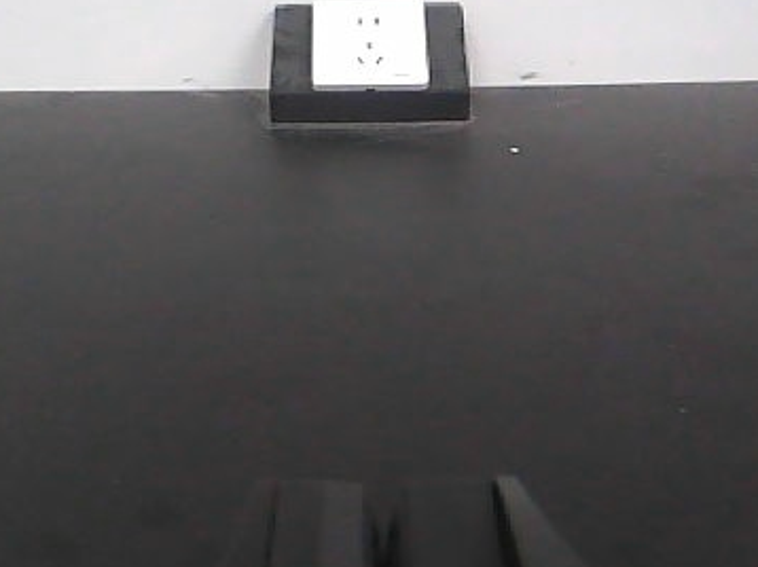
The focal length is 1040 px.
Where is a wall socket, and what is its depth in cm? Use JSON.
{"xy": [367, 37], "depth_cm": 78.2}
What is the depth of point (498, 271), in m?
0.548
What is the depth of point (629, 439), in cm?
41.4
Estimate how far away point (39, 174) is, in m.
0.681
